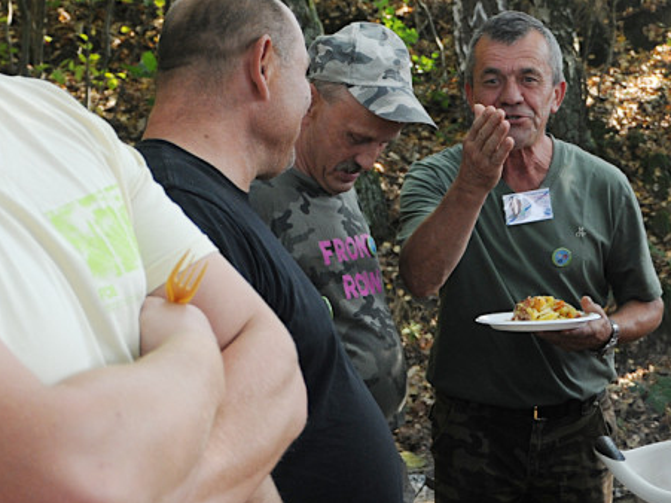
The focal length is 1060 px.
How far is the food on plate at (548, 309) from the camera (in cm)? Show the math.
Endpoints: (513, 311), (582, 311)
Physical span ≈ 20.2 cm
Apparent span = 582 − 513 = 69 px
Distance from the camera = focal length × physical span ÷ apparent span = 1060 × 20.2 ÷ 69 = 310.3 cm
